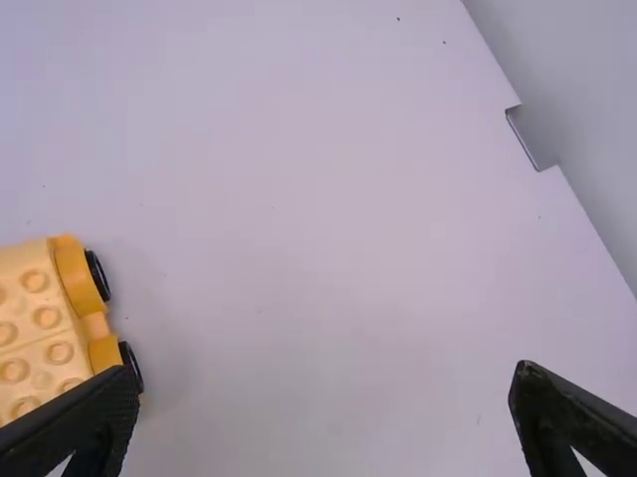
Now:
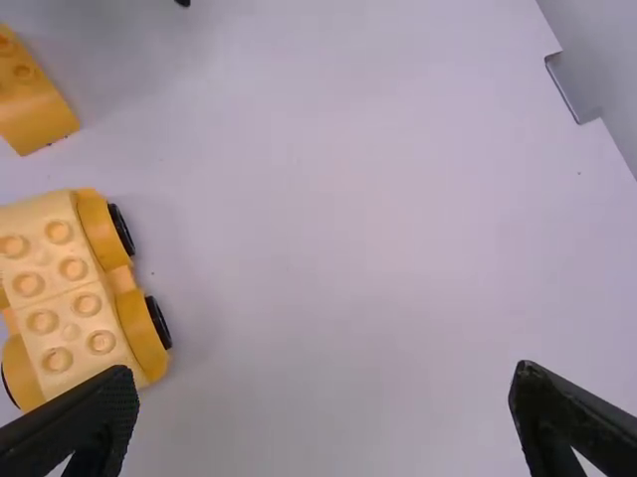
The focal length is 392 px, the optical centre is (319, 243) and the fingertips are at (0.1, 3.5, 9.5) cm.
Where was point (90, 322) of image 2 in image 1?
[62, 369]
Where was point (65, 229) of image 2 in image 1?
[41, 278]
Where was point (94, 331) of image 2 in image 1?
[64, 379]
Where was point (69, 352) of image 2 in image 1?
[38, 401]
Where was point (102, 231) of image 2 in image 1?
[77, 277]
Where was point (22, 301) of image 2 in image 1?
out of view
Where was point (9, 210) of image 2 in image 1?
out of view
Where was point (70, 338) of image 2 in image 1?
[40, 386]
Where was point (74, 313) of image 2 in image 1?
[45, 361]
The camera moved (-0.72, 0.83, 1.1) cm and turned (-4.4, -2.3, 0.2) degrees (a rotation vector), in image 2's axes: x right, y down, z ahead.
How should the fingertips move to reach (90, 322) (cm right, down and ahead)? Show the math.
Match in image 1: (62, 369)
Lens distortion: small, but the shift is too small to rely on once the turn is undone
Depth ≈ 15.4 cm
Right of the camera = (x − centre x) × depth / focal length = (90 − 319) × 15.4 / 392 = -9.0 cm
Down from the camera = (y − centre y) × depth / focal length = (322 − 243) × 15.4 / 392 = 3.1 cm
From the fingertips = (right, down, depth) − fingertips = (-9.0, 3.1, 15.4) − (0.1, 3.5, 9.5) = (-9.1, -0.4, 5.9) cm
Between the fingers? no
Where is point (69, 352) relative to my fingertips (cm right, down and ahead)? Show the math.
Match in image 1: (38, 401)
Lens distortion: small, but the shift is too small to rely on once the turn is undone
Depth ≈ 15.0 cm
Right of the camera = (x − centre x) × depth / focal length = (69 − 319) × 15.0 / 392 = -9.6 cm
Down from the camera = (y − centre y) × depth / focal length = (352 − 243) × 15.0 / 392 = 4.2 cm
From the fingertips = (right, down, depth) − fingertips = (-9.6, 4.2, 15.0) − (0.1, 3.5, 9.5) = (-9.7, 0.7, 5.5) cm
Between the fingers? no
